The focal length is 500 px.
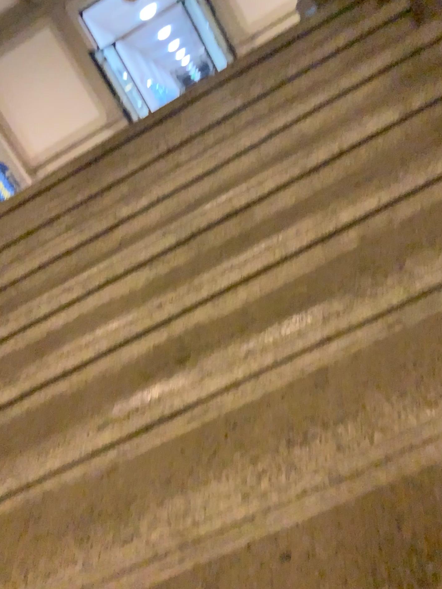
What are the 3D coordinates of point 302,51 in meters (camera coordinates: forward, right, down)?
(2.41, 0.39, -1.18)

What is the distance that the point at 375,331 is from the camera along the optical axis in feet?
4.58

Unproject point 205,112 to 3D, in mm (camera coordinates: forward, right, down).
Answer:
(2511, -76, -916)

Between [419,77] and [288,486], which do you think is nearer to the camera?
[288,486]

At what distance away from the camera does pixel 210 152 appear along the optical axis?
2.22 meters

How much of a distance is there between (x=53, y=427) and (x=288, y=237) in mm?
991

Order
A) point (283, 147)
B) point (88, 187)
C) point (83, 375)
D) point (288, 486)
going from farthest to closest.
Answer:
point (88, 187), point (283, 147), point (83, 375), point (288, 486)

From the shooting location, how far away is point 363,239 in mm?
1574

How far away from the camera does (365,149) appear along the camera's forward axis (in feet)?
5.88

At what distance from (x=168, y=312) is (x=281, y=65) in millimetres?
1449

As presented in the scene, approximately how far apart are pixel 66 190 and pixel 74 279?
2.64 ft

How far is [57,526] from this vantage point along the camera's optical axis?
4.52 ft

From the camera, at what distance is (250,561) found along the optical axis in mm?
1130

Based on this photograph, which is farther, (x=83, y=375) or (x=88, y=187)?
(x=88, y=187)

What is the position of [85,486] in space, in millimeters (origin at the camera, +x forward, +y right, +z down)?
(1476, -396, 562)

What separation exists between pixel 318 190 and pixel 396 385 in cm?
83

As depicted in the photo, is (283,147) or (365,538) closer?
(365,538)

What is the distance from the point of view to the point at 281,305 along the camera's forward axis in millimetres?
1533

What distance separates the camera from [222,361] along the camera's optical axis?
1.44 metres

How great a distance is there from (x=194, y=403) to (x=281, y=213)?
2.39 ft

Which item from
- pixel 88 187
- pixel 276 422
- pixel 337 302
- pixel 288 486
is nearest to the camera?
pixel 288 486

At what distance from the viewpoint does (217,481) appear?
47.5 inches

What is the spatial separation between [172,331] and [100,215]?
0.91m
